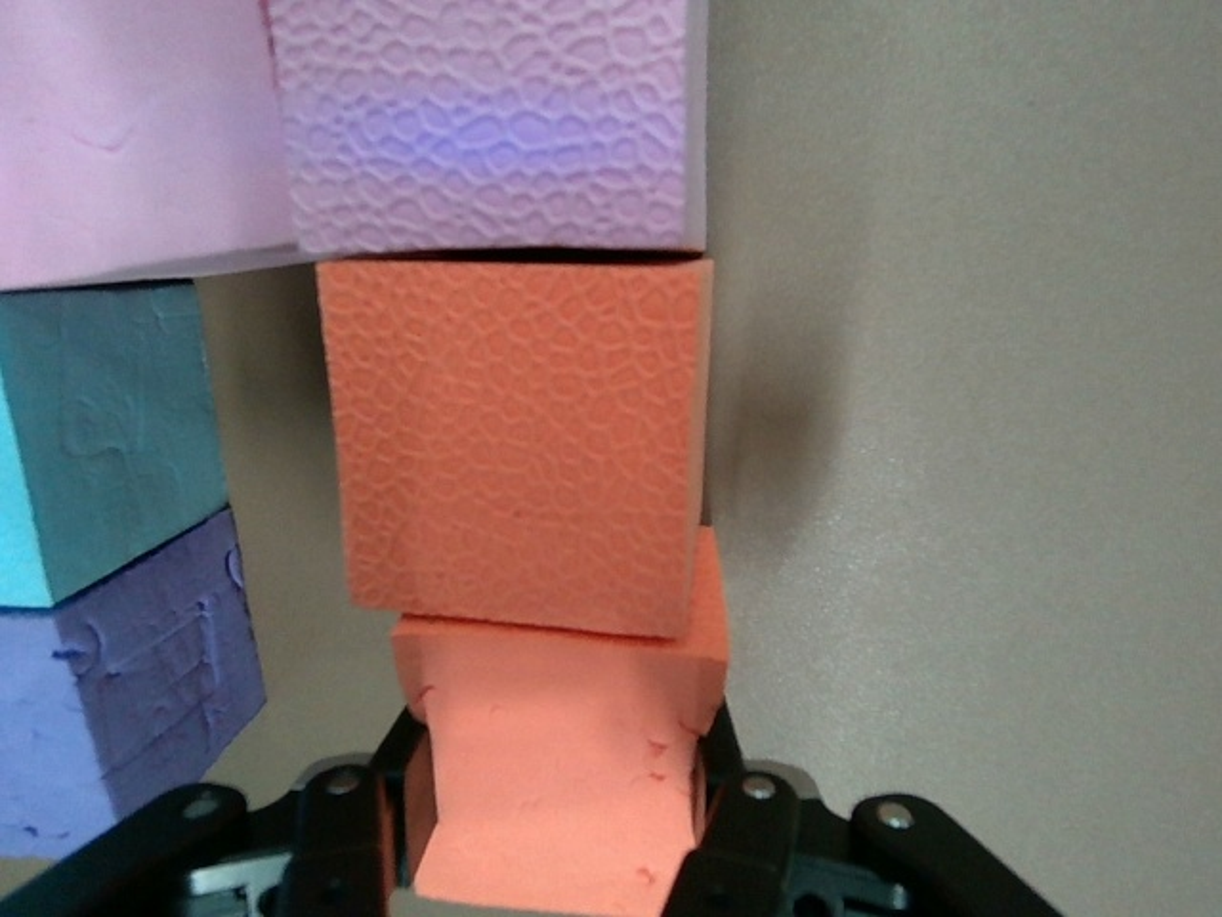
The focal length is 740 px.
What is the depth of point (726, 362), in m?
0.17
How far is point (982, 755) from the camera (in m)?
0.19
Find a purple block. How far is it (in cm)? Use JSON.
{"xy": [128, 682], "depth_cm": 16.2}
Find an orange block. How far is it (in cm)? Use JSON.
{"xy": [520, 402], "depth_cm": 11.0}
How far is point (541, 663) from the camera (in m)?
0.13
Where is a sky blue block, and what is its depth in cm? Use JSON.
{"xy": [111, 469], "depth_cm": 15.6}
